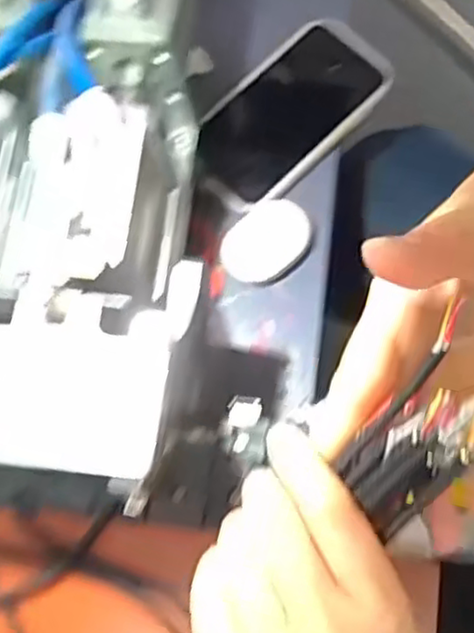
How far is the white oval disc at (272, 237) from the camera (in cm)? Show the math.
Endpoints: (231, 277), (303, 209)
Actual span ≈ 6.7 cm
Span in the image = √((303 − 231)² + (277 − 209)²) = 99 px
Focal length ≈ 690 px
Depth = focal length × actual span / span in the image = 690 × 6.7 / 99 = 46.7 cm
